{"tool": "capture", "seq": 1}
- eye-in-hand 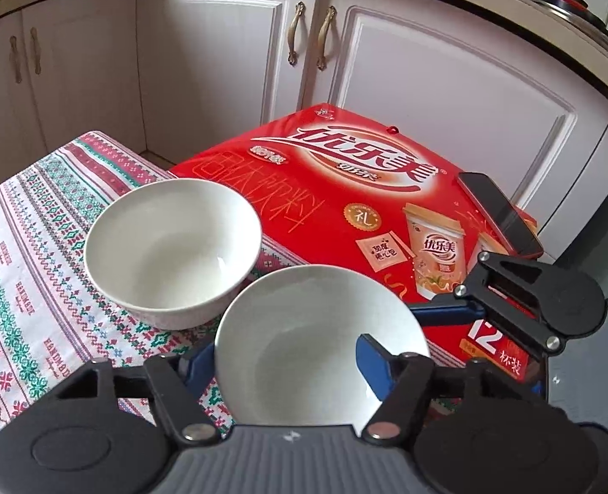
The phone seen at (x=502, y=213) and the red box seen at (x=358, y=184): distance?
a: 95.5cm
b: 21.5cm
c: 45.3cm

b: 21.5cm

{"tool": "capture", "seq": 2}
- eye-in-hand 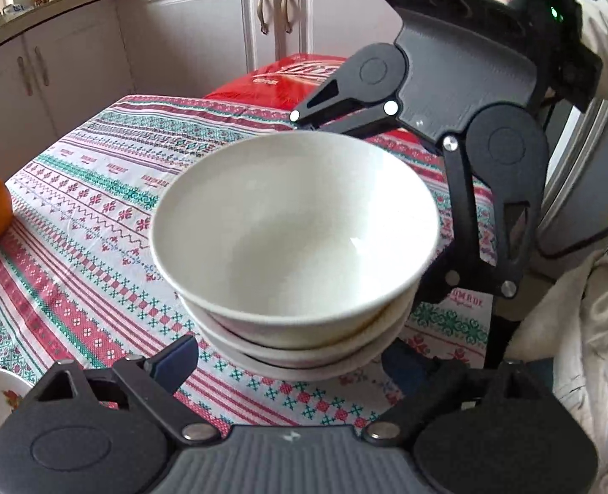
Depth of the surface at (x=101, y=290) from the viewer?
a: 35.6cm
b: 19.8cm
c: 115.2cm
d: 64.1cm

b: 19.8cm

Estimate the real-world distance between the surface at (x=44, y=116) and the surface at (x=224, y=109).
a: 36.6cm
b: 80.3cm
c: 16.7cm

b: 80.3cm

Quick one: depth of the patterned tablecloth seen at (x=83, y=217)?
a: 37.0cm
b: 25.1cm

b: 25.1cm

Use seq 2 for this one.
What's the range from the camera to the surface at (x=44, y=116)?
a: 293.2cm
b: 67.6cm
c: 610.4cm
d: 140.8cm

b: 67.6cm

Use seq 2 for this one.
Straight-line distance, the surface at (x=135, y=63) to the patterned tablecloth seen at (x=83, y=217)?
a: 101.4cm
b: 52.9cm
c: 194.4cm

a: 101.4cm

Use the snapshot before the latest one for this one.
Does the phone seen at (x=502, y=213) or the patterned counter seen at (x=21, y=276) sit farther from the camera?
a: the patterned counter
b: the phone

b: the phone

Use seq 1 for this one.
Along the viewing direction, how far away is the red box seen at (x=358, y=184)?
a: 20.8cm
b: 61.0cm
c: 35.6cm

c: 35.6cm

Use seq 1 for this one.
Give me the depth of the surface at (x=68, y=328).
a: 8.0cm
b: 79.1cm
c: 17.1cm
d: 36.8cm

c: 17.1cm

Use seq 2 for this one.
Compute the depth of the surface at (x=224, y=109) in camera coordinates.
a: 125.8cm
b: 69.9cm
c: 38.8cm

c: 38.8cm

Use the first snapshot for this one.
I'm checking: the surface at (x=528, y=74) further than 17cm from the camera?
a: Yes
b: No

a: Yes

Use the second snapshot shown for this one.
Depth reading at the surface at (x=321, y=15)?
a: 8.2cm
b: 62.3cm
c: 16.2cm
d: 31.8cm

b: 62.3cm

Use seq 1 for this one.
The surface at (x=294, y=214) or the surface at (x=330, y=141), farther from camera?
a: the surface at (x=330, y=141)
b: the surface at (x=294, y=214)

a: the surface at (x=330, y=141)

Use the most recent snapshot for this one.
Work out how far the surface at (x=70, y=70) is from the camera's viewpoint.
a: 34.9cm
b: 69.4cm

b: 69.4cm

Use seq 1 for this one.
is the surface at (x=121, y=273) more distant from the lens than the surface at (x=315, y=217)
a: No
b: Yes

a: No

